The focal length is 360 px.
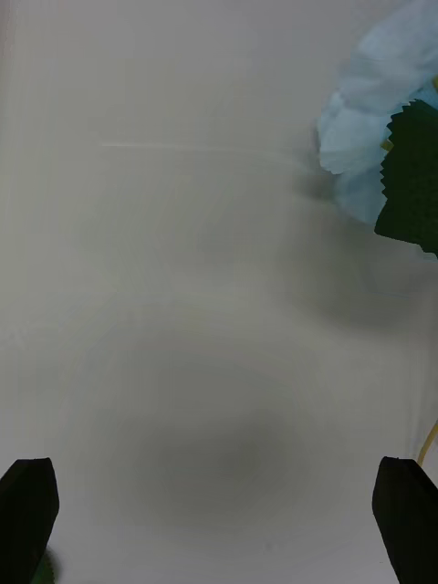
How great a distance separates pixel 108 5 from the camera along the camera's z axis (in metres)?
0.152

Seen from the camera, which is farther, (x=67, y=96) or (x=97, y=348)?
(x=97, y=348)

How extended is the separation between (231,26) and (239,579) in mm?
353

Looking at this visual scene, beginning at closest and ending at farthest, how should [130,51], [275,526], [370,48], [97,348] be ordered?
[370,48] → [130,51] → [97,348] → [275,526]

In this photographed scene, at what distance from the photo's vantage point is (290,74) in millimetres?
169

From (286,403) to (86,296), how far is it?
135 millimetres

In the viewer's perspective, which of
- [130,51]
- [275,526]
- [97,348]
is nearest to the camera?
[130,51]

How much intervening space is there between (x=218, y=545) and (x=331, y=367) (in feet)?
0.506

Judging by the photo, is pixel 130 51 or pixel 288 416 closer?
pixel 130 51

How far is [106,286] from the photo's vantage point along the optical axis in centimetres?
18.7

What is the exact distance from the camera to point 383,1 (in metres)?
0.165

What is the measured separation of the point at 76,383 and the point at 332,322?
15.2cm

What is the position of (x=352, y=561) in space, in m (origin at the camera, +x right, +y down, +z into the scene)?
(0.106, 0.211, 0.276)

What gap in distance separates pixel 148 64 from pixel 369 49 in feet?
0.308

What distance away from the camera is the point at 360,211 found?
0.190 m

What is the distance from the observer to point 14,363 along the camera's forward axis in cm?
19.3

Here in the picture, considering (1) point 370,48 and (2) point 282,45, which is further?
(2) point 282,45

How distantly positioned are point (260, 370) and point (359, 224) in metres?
0.101

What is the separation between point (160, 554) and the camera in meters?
0.247

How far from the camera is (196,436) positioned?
22.2 cm

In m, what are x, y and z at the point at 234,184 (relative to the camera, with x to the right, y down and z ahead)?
(0.009, -0.054, 0.180)

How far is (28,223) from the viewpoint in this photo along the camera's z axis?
0.568 ft

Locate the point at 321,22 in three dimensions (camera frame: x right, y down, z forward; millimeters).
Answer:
(48, -125, 164)
